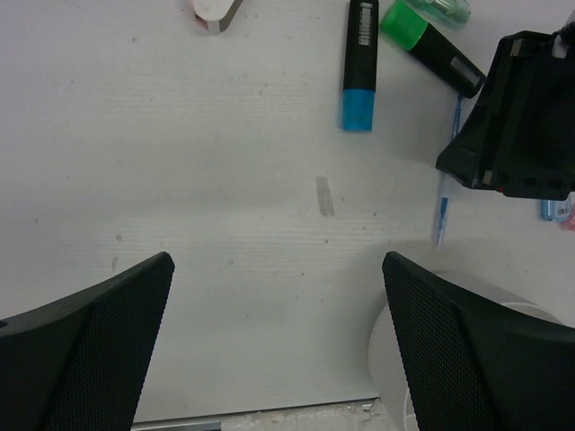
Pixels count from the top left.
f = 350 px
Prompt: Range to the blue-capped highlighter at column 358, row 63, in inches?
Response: 11.0in

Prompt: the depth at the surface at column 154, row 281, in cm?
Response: 13.1cm

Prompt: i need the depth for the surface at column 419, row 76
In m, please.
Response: 0.305m

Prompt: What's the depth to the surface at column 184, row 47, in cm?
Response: 27.0cm

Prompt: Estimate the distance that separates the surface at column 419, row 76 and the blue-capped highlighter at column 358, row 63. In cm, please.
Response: 6.3cm

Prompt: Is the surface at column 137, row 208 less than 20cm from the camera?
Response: no

